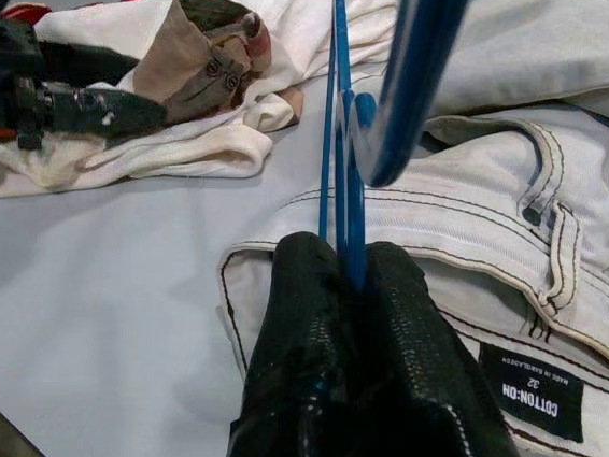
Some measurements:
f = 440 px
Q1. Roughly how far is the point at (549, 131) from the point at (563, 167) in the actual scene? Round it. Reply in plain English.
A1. Straight-line distance, the point at (549, 131) to the point at (563, 167): 1 in.

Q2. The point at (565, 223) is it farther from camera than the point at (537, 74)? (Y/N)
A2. N

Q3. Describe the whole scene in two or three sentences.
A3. Black gripper fingers at the bottom hold a blue piece that looks like part of a hanger, above a pale work surface. White jeans with dark stitching lie on the right. At the upper left, another black gripper is next to a bundle of white and brown cloth.

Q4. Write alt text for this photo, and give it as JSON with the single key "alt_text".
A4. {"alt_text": "Black gripper holding a blue hanger-like piece over white jeans on a pale surface, with more cloth and a second gripper at the upper left"}

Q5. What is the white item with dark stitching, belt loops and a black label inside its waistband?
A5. It is a pair of jeans.

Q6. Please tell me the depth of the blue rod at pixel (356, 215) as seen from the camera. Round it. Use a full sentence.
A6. The distance from the camera to the blue rod at pixel (356, 215) comes out to 3 in.

